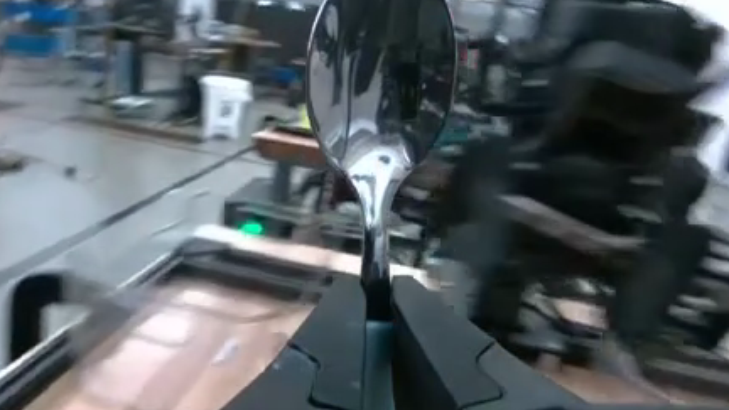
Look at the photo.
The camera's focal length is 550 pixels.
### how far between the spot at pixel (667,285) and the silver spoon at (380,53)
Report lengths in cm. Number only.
21.1

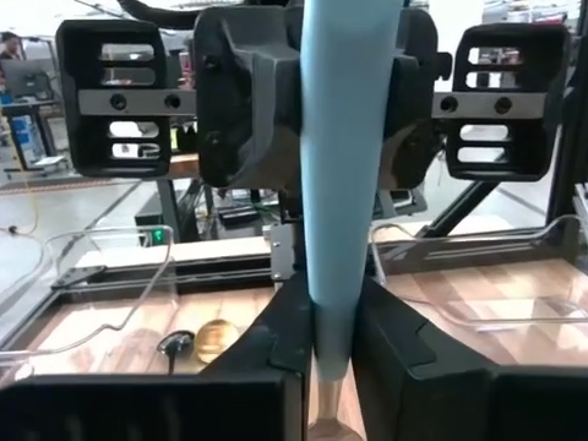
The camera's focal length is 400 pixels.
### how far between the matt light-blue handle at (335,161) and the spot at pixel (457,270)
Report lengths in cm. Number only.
55.8

